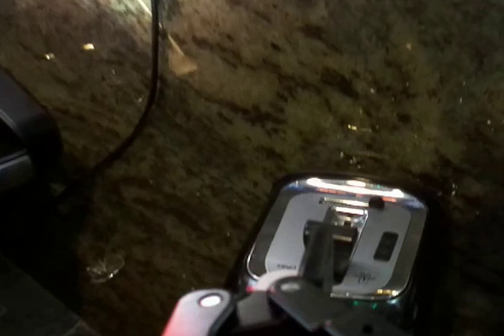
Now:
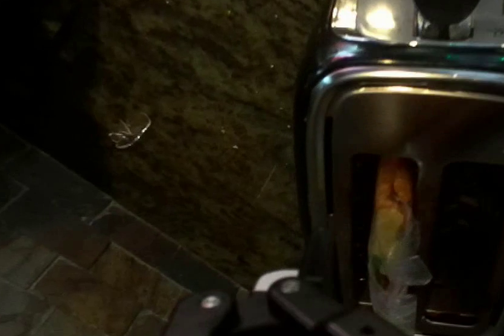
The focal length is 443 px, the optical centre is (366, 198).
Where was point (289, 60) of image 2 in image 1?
[242, 230]
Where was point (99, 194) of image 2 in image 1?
[69, 314]
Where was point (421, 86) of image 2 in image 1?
hidden
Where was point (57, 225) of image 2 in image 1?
out of view
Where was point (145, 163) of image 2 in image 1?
[114, 293]
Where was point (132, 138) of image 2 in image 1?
[106, 275]
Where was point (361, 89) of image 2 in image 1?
hidden
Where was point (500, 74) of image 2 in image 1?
hidden
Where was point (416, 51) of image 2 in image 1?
hidden
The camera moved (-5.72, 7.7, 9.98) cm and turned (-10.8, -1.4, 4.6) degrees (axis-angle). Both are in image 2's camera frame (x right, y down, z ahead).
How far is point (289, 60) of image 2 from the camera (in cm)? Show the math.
Match in image 1: (242, 230)
Lens distortion: small
Corrected for the turn = (242, 230) rotated by (10.8, 1.4, -4.6) degrees = (253, 156)
Shift in y = 156 − 60 = 96 px
Pixels from centre = 156 − 198 = -42 px
Depth = (focal length × move down − pixels from centre × move ahead) / shift = (443 × 7.7 − (-42) × 9.98) / 96 = (3411.1 − (-419.16)) / 96 = 3830.26 / 96 = 39.9 cm
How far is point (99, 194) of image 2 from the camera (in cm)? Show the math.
Match in image 1: (69, 314)
Lens distortion: small
Corrected for the turn = (69, 314) rotated by (10.8, 1.4, -4.6) degrees = (101, 249)
Shift in y = 249 − 194 = 55 px
Pixels from centre = 249 − 198 = 51 px
Depth = (focal length × move down − pixels from centre × move ahead) / shift = (443 × 7.7 − 51 × 9.98) / 55 = (3411.1 − 508.98) / 55 = 2902.12 / 55 = 52.8 cm
